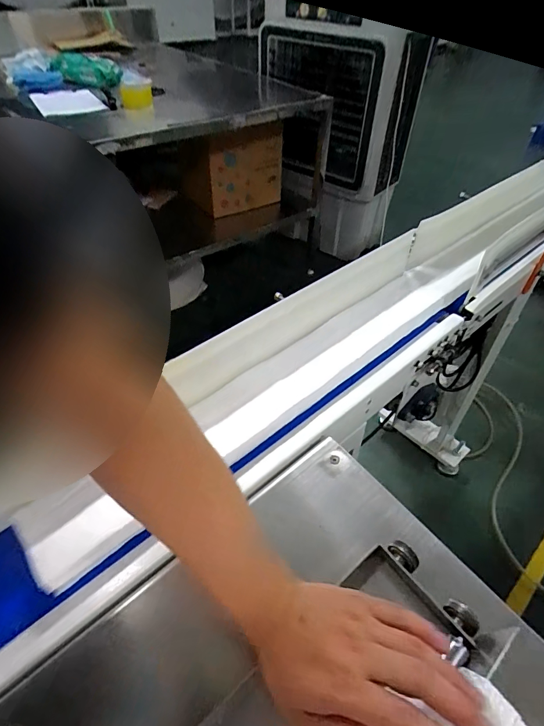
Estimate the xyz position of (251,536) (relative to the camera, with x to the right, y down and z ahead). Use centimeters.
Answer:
(-1.6, 14.3, 32.5)

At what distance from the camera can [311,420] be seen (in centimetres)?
52.1

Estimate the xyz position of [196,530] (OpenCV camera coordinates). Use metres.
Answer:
(-0.059, 0.130, 0.308)

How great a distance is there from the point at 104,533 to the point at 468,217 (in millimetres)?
814

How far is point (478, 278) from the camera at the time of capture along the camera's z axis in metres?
0.653

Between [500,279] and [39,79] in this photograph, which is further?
[39,79]

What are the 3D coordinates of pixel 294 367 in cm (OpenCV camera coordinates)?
(3.2, 0.6, 55.4)

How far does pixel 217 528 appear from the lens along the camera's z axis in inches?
12.36

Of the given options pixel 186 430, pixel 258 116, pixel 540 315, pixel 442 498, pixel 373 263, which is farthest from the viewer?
pixel 540 315

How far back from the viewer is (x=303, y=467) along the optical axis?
484 millimetres

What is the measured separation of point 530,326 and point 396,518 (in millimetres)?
1587

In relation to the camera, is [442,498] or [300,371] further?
[442,498]

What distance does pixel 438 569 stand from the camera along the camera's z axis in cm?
40.8

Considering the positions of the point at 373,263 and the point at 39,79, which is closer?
the point at 373,263

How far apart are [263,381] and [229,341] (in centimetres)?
7.3

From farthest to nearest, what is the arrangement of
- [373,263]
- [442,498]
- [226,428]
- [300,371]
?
[442,498] → [373,263] → [300,371] → [226,428]

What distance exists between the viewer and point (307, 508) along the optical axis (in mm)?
450

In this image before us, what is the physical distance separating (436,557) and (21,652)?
40.5 centimetres

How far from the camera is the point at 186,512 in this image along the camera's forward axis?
1.009 feet

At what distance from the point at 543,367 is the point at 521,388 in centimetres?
12.8

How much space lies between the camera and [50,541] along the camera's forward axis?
0.385 metres

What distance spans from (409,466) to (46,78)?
1.922 meters

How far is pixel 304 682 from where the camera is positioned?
0.887 ft
